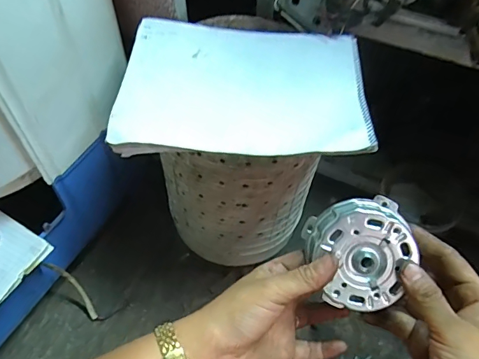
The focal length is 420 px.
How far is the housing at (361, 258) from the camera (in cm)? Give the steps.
Opposite edges: (304, 253), (419, 253)
True span ≈ 8.9 cm
Apparent span = 419 - 304 = 115 px
Depth = focal length * true span / apparent span = 420 * 8.9 / 115 = 32.5 cm
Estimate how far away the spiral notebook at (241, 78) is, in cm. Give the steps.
Opposite edges: (106, 132), (375, 133)
True span ≈ 35.0 cm
Apparent span = sqrt((375 - 106)^2 + (133 - 132)^2) = 269 px
Depth = focal length * true span / apparent span = 420 * 35.0 / 269 = 54.6 cm
